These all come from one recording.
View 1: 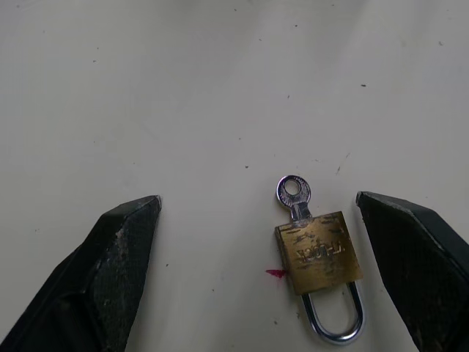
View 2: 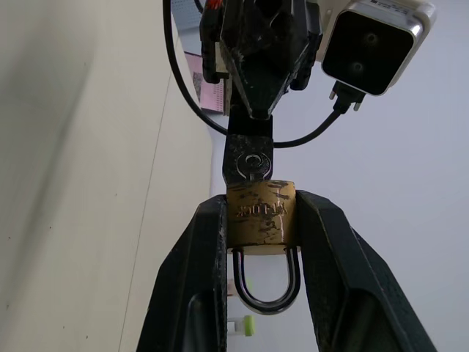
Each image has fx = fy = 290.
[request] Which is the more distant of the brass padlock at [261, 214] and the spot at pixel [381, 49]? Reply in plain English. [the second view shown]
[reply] The spot at pixel [381, 49], it's more distant.
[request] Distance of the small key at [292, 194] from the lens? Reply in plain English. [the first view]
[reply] Depth: 4.2 inches.
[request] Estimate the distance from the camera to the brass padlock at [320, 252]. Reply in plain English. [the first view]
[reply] It's roughly 3.7 inches from the lens.
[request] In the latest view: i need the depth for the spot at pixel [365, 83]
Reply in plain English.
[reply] I'd estimate 6.2 inches.
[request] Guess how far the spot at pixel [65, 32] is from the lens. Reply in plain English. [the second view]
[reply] I'd estimate 10.5 inches.
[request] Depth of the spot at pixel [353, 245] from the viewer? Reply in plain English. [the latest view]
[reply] Around 2.6 inches.
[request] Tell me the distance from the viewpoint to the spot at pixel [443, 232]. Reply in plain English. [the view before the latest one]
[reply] I'd say 2.6 inches.
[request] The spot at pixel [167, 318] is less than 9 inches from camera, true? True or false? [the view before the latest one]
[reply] True.
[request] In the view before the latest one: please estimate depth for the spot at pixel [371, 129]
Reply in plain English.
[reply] 4.7 inches.
